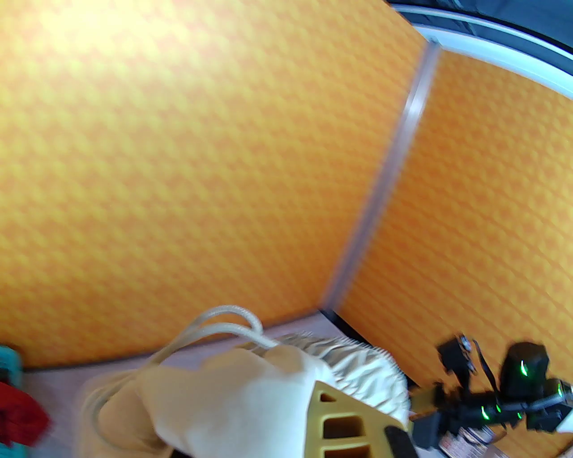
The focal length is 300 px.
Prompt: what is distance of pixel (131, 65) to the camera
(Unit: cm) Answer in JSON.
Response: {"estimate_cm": 32.9}

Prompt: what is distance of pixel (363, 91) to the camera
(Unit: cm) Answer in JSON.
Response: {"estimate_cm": 62.4}

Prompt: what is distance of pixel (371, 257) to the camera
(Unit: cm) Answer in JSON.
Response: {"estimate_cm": 87.4}

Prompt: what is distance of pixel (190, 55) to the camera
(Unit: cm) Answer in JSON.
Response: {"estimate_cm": 37.5}

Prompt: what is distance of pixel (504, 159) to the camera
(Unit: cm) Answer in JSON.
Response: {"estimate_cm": 55.2}

